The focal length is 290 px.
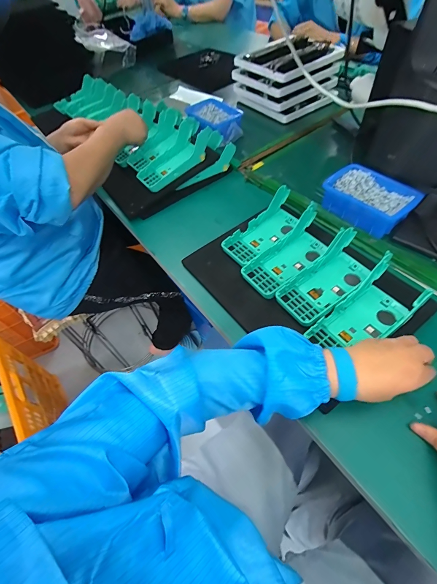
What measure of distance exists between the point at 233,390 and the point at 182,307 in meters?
0.643

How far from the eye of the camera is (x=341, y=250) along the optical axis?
1.640ft

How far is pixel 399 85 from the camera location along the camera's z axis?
0.457 metres

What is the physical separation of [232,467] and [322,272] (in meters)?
0.382

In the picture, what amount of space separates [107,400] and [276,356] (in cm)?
18.4

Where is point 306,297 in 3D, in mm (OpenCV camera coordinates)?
(142, 9, 466)

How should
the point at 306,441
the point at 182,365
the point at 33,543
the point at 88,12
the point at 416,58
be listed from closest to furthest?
the point at 33,543
the point at 182,365
the point at 416,58
the point at 306,441
the point at 88,12

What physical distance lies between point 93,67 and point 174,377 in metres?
1.232

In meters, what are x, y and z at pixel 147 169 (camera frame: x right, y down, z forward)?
(-0.166, -0.283, 0.675)

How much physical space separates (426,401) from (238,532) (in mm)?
281

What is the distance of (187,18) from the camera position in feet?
5.038

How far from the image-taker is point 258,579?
1.020 ft

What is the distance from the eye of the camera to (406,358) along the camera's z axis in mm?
332

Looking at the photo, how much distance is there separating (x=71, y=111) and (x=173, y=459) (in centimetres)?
110.1

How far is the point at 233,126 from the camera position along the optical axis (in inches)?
29.00

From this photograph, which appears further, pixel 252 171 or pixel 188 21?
pixel 188 21

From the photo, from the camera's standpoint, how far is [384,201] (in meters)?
0.521

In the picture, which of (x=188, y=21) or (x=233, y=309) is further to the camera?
(x=188, y=21)

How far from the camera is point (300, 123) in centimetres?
81.5

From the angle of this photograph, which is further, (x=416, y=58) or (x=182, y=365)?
(x=416, y=58)

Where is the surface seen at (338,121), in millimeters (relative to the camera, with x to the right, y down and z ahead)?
(318, -451, 769)

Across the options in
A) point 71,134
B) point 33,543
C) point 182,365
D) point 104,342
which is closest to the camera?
point 33,543

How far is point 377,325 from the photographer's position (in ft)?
1.395
